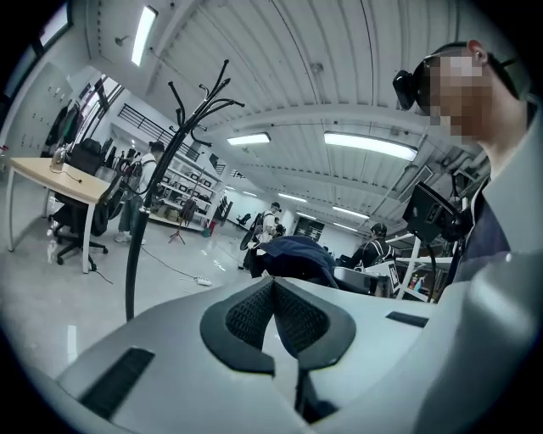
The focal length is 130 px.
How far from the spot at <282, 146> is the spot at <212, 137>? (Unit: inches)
I'd say 87.4 inches.
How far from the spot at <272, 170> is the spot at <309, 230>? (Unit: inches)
I'd say 104.0 inches.
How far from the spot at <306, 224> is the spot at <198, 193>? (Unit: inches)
I'd say 155.9 inches.
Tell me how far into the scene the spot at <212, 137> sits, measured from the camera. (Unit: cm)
It's roughly 325.2 centimeters from the lens.
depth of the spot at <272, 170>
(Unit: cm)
Depth: 386.1 centimeters.
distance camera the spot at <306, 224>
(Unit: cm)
It's roughly 496.2 centimeters from the lens.
